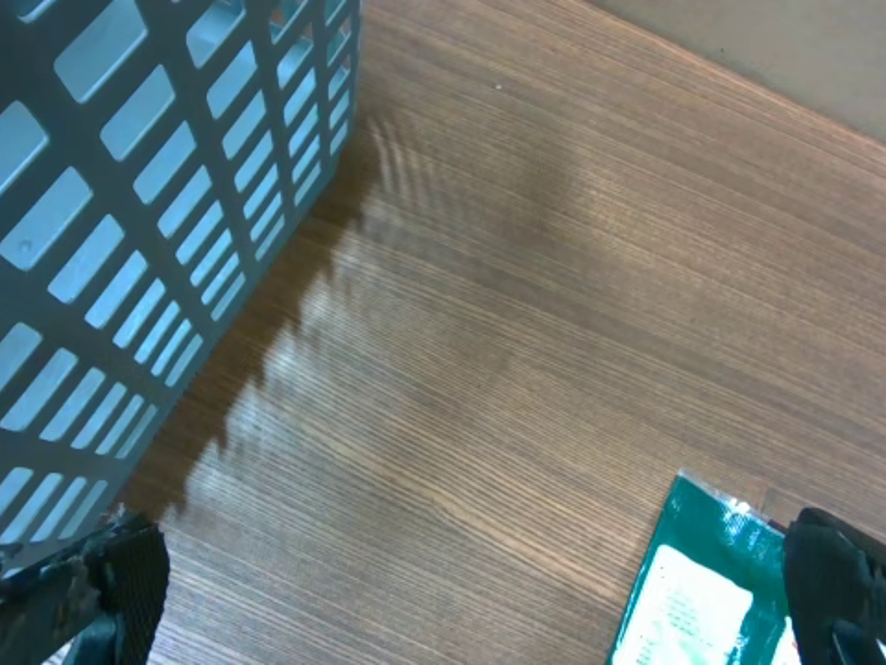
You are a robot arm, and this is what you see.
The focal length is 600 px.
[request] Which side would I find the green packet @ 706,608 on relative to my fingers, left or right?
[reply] Right
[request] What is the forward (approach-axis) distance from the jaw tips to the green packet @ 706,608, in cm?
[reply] 13.9cm
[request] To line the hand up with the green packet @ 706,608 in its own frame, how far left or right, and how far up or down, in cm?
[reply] 11.5cm right, 18.5cm down
